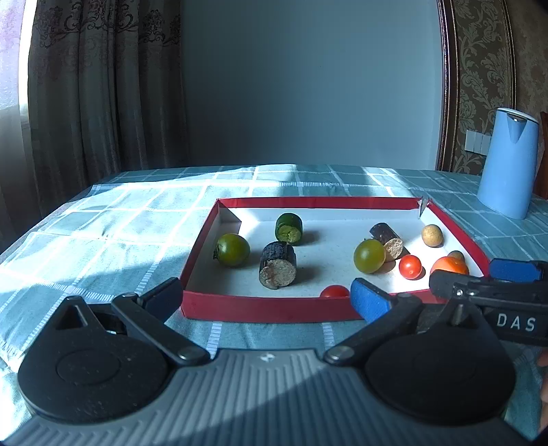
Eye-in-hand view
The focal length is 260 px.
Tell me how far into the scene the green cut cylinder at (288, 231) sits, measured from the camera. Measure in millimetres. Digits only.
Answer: 293
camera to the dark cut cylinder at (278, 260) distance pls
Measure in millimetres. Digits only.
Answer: 223
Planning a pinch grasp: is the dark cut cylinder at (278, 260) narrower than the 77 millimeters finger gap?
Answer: yes
